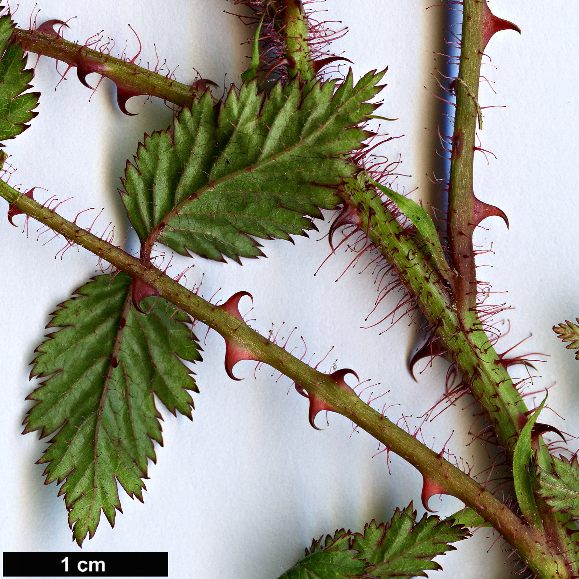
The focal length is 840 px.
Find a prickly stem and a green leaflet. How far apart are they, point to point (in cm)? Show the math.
Prickly stem: pixel (108, 68), depth ≈ 4.9 cm
Green leaflet: pixel (108, 395), depth ≈ 5.1 cm
Gap across the image ≈ 1.9 cm
Depth gap = 5.1 − 4.9 = 0.2 cm
Straight-line distance = √(gap across the image² + depth gap²) = √(1.9² + 0.2²) = 1.9 cm
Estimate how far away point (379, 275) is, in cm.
5.2
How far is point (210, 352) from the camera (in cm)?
5.2
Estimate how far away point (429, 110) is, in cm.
5.2
